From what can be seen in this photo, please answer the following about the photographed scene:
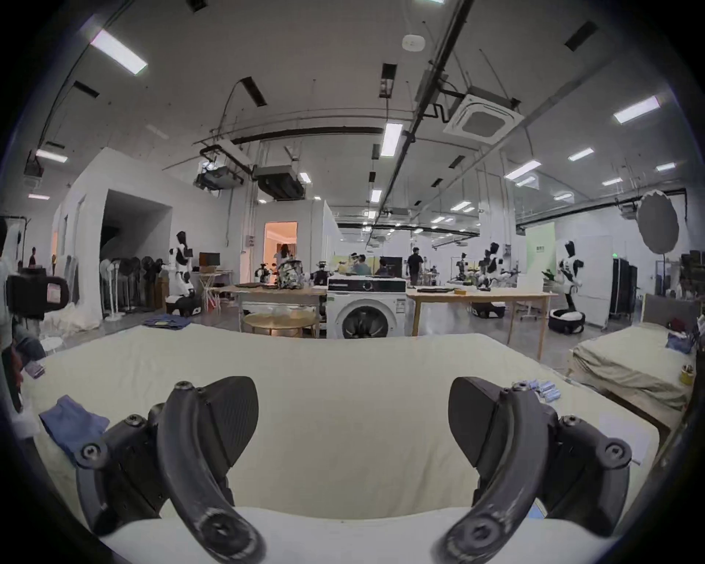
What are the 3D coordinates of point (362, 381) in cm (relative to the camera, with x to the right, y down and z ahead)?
(3.3, 31.8, 62.1)

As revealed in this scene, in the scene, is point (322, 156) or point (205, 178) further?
point (322, 156)

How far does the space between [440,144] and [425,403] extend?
761.7 centimetres

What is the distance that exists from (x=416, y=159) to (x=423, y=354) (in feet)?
26.726

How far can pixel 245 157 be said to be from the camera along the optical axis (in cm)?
374.3

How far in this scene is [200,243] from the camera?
4.654 m

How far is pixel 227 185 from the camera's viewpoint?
5126 mm

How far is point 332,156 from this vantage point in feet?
23.214

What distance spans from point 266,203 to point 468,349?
698.3cm

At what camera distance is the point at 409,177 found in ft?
27.644

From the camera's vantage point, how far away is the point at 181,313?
9.260 feet

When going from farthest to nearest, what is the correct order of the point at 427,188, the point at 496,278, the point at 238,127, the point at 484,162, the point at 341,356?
the point at 427,188, the point at 484,162, the point at 238,127, the point at 496,278, the point at 341,356

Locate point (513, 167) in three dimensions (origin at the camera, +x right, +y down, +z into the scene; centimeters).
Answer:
(579.8, -413.3, 530.6)

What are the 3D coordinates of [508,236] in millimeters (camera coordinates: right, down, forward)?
(4931, -1454, 5337)

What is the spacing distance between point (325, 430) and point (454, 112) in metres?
3.760

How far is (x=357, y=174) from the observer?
859.7 cm

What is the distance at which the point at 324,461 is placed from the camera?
0.298 m

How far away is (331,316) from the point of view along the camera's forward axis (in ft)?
4.982

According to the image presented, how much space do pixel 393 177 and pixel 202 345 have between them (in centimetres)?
617.3

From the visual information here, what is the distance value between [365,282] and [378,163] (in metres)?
7.666

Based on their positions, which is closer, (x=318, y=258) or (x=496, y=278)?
(x=496, y=278)

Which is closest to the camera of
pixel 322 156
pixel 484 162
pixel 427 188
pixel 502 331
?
pixel 502 331

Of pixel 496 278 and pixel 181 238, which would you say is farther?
pixel 496 278
